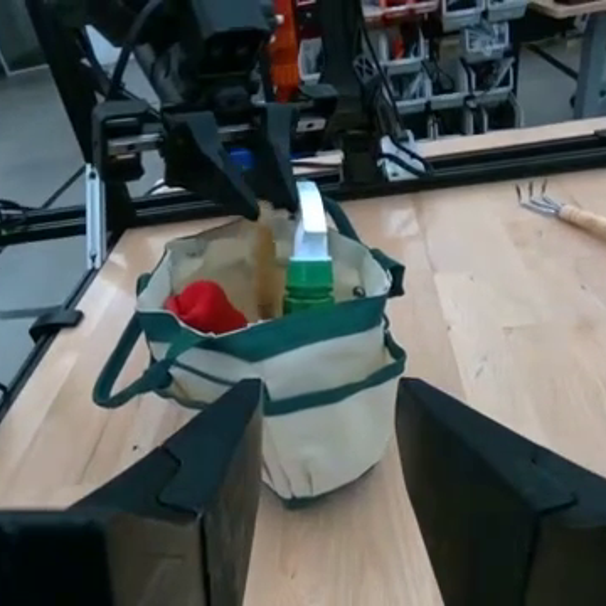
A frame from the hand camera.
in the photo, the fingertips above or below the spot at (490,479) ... above
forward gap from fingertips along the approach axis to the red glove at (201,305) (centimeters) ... 23.7
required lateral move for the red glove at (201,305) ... left
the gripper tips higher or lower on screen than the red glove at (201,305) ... lower
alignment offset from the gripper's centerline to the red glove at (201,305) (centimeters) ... left 5.8 and down 6.9
